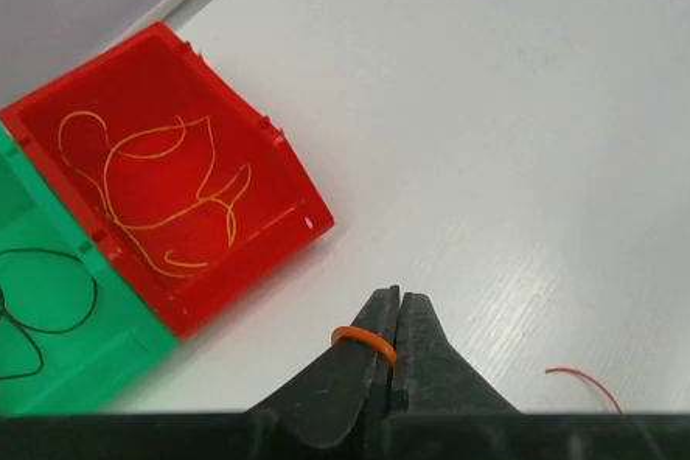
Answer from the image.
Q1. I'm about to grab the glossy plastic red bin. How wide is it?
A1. 0.119 m

